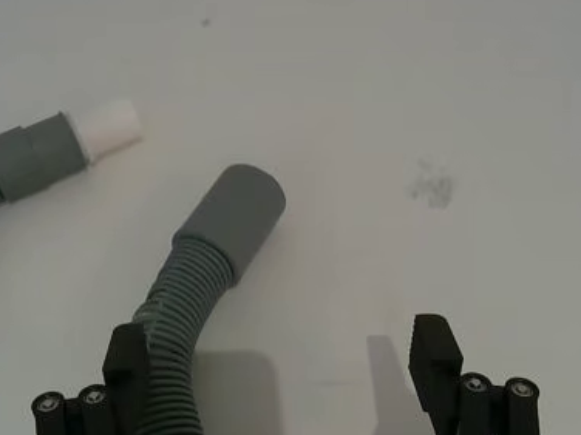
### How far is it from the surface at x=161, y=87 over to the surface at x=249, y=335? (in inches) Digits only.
5.4

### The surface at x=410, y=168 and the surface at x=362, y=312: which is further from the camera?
surface at x=410, y=168

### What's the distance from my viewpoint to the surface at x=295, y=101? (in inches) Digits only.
10.9

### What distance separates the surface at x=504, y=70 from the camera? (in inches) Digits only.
11.2

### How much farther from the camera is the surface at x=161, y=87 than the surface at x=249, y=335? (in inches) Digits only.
3.3

